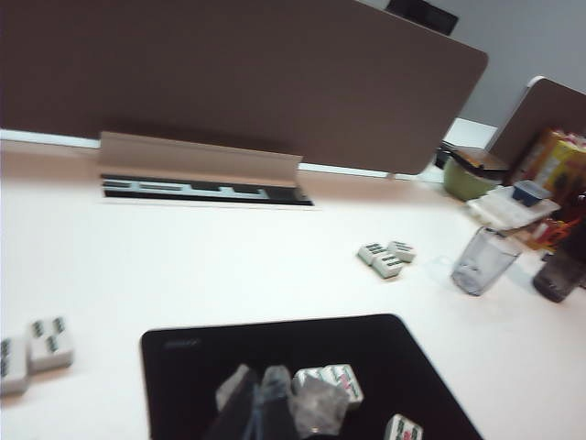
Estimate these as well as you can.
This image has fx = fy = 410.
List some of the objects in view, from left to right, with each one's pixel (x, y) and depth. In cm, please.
black mat: [183, 368]; 42.2 cm
brown desk divider: [352, 83]; 82.8 cm
green bowl: [459, 182]; 109.8 cm
clear plastic cup: [488, 254]; 70.3 cm
small blue container: [528, 192]; 100.2 cm
brown desk divider: [545, 103]; 113.5 cm

